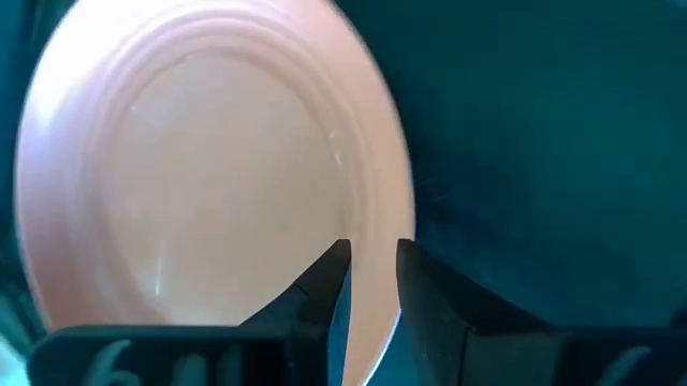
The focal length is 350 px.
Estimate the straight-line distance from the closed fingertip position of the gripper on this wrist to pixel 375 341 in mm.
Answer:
63

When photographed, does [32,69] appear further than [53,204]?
Yes

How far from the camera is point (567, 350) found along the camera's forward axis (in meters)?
0.04

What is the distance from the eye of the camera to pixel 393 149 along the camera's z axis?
151mm

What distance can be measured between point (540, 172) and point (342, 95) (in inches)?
3.59

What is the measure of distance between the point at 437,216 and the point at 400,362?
0.07 m

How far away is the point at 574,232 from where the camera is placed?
138mm

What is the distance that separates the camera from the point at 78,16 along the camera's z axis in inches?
8.19

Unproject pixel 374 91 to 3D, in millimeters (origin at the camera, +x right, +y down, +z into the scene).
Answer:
(12, -46, 151)

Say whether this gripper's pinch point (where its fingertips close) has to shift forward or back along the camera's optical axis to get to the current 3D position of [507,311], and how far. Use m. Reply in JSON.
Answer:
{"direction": "back", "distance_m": 0.046}

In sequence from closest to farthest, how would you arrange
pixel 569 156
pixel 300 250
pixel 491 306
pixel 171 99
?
pixel 491 306 < pixel 569 156 < pixel 300 250 < pixel 171 99

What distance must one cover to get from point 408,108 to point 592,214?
0.09 meters

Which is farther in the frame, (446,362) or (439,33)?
(439,33)

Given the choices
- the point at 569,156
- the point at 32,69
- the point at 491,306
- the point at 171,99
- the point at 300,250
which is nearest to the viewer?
the point at 491,306

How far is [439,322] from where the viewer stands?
7.1 cm

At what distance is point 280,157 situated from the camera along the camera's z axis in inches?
7.24

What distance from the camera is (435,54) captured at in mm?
154

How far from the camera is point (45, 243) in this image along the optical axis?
0.772 ft

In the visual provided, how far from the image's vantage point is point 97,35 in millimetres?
211

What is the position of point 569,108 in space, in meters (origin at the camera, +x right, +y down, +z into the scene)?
(0.089, -0.035, 0.137)

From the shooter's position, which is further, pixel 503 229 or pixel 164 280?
pixel 164 280

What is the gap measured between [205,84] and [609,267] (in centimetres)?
21.6

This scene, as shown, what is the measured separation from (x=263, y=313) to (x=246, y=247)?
141mm

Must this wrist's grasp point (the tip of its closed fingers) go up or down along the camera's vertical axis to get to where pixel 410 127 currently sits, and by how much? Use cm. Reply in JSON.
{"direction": "up", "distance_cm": 5.1}

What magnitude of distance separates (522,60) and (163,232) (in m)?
0.22

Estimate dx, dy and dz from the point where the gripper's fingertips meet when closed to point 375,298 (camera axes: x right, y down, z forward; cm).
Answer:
(0.3, 2.7, 4.7)

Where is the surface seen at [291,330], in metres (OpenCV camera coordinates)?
(-0.006, 0.014, 0.036)
